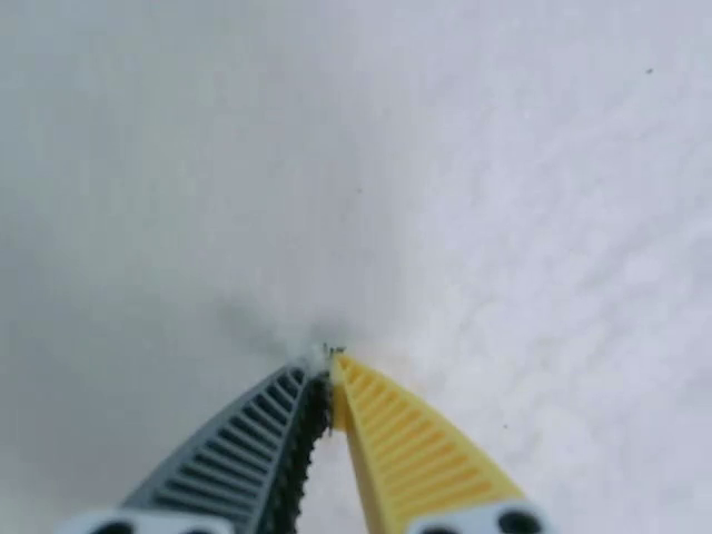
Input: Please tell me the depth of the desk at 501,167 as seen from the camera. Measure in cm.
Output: 12.4
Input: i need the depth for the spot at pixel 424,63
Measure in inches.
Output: 4.8
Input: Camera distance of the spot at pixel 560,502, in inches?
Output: 5.2
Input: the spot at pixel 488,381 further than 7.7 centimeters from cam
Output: Yes
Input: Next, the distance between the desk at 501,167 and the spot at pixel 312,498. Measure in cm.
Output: 9.8
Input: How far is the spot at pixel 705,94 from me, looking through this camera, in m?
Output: 0.123
